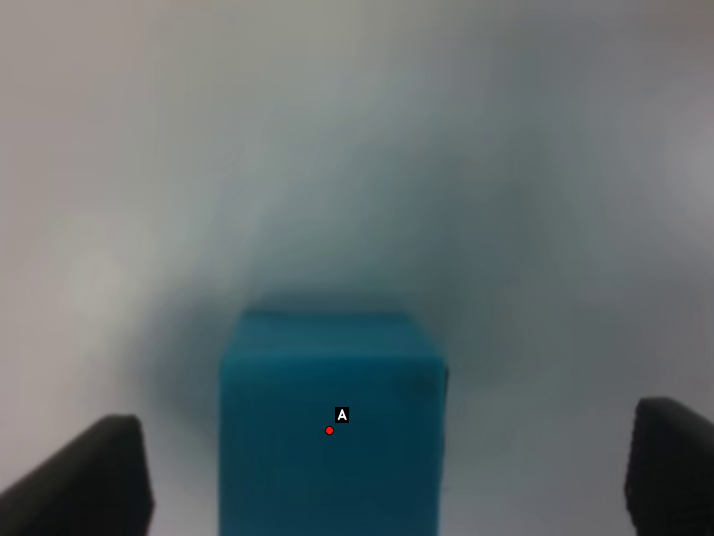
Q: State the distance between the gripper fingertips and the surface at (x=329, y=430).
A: 1.0 centimetres
